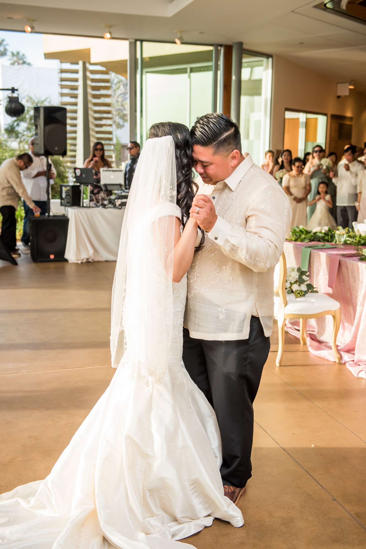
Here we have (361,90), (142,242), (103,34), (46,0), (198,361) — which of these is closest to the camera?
(142,242)

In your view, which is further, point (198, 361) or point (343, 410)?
point (343, 410)

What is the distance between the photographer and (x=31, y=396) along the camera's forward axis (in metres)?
3.08

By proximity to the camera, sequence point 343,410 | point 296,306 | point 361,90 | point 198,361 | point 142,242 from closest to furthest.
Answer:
point 142,242 → point 198,361 → point 343,410 → point 296,306 → point 361,90

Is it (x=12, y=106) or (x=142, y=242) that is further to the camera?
(x=12, y=106)

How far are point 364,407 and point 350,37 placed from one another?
26.7 feet

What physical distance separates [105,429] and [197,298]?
23.5 inches

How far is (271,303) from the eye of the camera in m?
2.02

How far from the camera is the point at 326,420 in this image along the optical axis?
2.82 metres

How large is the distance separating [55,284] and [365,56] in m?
8.23

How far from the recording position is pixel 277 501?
209cm

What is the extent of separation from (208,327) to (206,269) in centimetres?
23

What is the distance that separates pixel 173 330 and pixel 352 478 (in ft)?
3.65

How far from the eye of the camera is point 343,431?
271 centimetres

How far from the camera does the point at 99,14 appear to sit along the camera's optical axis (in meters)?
8.23

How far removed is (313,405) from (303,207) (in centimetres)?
641

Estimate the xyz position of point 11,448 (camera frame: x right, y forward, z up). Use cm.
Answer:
(-84, 248, -86)

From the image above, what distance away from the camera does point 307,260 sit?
422cm

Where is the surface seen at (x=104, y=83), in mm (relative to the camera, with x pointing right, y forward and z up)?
(-1550, 9945, 3765)

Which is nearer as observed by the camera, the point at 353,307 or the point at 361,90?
the point at 353,307

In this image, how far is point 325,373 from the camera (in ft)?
11.6

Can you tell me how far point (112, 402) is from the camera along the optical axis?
1.86m

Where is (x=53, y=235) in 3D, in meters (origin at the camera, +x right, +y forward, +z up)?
(-1.95, 7.59, 0.58)
